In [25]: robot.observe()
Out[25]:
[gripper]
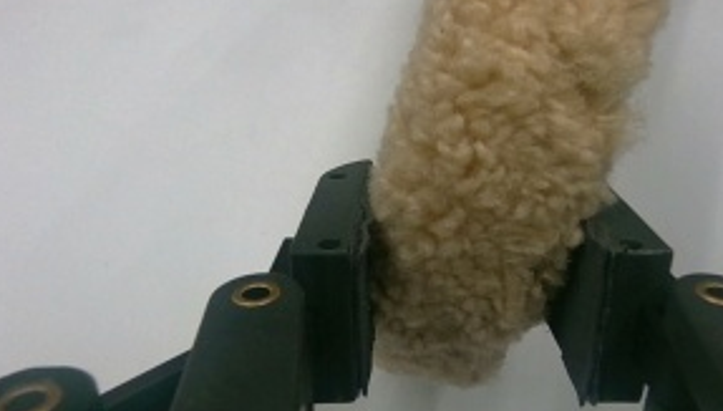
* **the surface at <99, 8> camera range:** 33cm
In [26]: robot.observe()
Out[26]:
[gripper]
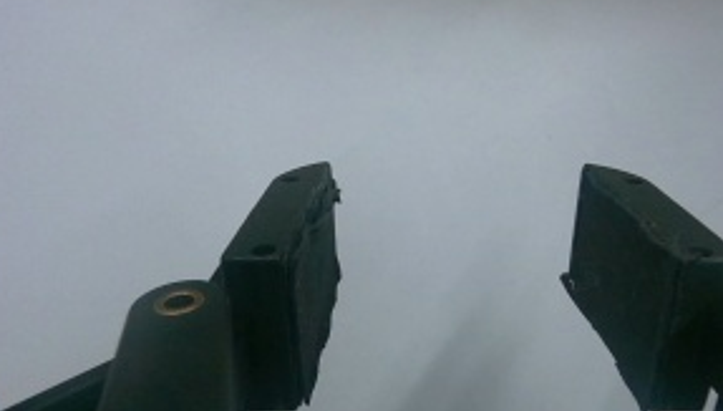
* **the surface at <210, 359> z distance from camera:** 7cm
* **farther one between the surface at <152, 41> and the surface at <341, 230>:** The surface at <152, 41>
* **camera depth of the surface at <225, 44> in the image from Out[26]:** 22cm
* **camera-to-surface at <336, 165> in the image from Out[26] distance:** 18cm
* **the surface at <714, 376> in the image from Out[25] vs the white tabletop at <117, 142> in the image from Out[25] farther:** The white tabletop at <117, 142> in the image from Out[25]
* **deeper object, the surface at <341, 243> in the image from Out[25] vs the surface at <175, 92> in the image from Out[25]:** The surface at <175, 92> in the image from Out[25]
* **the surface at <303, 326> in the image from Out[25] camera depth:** 7cm
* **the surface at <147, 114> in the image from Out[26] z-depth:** 20cm
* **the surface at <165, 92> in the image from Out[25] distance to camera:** 27cm
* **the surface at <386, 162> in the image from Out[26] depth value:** 18cm
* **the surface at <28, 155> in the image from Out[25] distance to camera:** 25cm
